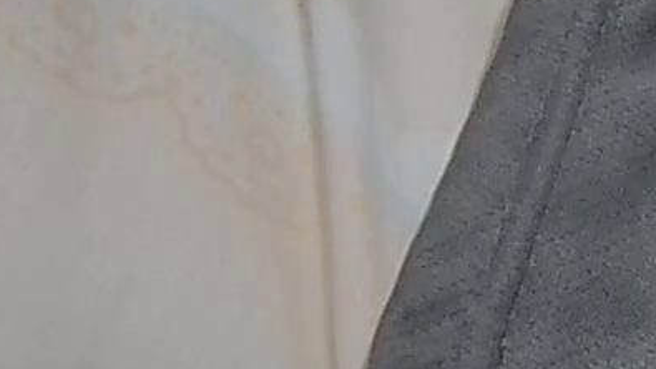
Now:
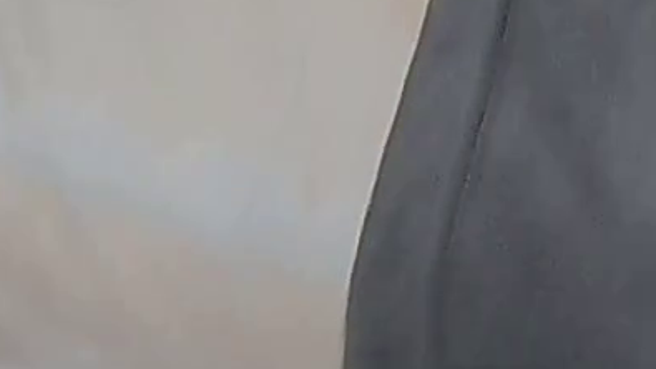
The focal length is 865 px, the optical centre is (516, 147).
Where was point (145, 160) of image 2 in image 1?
out of view
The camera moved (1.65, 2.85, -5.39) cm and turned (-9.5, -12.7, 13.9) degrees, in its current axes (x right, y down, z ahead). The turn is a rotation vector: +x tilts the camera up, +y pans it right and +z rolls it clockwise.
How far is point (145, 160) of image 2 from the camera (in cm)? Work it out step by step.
Same point in image 1: out of view, so can't triangulate
Depth ~ 14.6 cm
